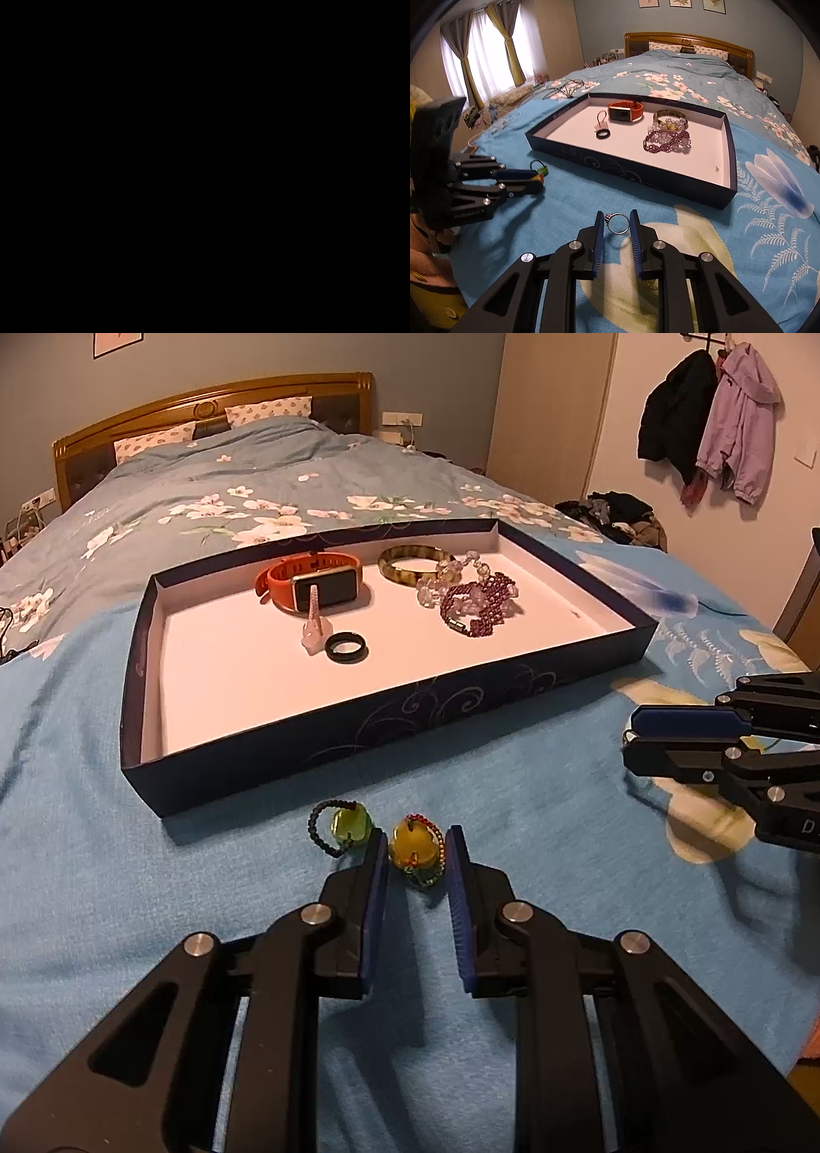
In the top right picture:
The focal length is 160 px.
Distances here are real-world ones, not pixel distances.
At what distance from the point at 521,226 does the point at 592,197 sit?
0.088 m

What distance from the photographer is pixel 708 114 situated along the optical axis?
0.230 metres

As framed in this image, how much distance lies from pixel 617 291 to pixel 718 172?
0.173m

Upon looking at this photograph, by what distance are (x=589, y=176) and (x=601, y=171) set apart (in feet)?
0.054

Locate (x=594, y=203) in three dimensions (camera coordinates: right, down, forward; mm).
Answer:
(-22, 27, 159)

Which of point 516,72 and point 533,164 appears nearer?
point 533,164

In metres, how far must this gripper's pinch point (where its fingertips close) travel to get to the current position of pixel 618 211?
0.020

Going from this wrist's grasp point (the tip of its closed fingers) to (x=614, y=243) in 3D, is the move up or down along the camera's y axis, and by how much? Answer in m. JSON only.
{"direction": "down", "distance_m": 0.021}

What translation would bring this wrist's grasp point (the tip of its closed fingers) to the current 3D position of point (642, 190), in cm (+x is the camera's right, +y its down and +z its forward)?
(2.7, -2.3, 3.4)

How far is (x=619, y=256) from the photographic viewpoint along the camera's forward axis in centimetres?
12.0

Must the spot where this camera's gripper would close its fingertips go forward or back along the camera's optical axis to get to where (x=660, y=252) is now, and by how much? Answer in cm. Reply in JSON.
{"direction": "back", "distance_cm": 5.7}

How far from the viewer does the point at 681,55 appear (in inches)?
50.72

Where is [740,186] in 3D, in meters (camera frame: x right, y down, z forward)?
(0.153, 0.011, 0.148)

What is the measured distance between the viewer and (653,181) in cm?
15.5

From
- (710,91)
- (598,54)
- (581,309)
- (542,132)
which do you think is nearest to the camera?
(581,309)

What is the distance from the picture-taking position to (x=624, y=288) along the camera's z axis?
10.1 centimetres

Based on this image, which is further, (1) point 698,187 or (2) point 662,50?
(2) point 662,50

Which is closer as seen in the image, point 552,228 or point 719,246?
point 719,246

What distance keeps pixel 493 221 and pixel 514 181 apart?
0.239ft

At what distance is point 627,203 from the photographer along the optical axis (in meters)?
0.155

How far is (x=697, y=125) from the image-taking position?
0.791 ft

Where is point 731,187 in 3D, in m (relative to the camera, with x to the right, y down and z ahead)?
(0.115, 0.010, 0.126)

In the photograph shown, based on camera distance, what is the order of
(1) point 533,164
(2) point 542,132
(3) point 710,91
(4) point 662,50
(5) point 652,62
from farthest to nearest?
1. (4) point 662,50
2. (5) point 652,62
3. (3) point 710,91
4. (2) point 542,132
5. (1) point 533,164

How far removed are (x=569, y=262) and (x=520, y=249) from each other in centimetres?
10.3

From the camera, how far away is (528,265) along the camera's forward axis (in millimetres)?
59

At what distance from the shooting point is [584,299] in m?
0.096

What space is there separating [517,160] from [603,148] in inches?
5.91
